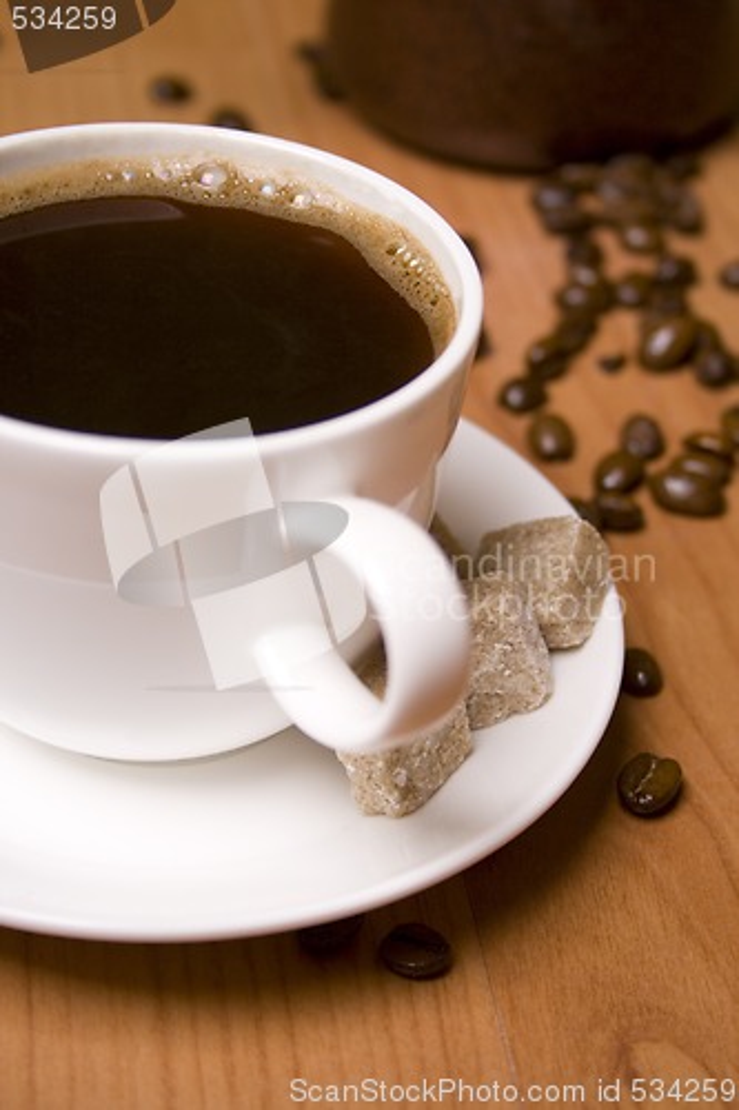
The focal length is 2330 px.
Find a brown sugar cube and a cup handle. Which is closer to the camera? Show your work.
Brown sugar cube: at (407, 762), depth ≈ 33.0 cm
Cup handle: at (405, 631), depth ≈ 28.9 cm
Depths: 28.9 < 33.0
Closer to the camera: cup handle
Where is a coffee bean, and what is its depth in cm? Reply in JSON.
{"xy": [416, 951], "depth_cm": 33.7}
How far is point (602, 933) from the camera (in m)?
0.345
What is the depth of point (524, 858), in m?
0.355
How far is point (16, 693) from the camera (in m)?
0.330
